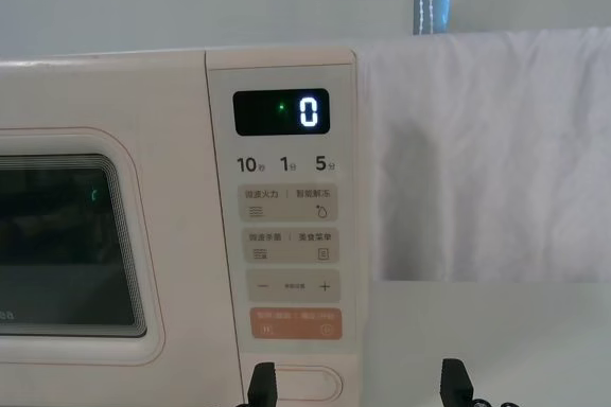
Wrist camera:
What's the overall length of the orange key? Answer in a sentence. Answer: Judging from the image, the orange key is about 5.9 cm long.
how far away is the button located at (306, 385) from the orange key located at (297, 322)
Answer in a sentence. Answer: Between the orange key and the button, the distance is 4.9 cm.
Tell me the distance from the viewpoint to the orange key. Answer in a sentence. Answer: The distance between the lens and the orange key is 26.9 cm.
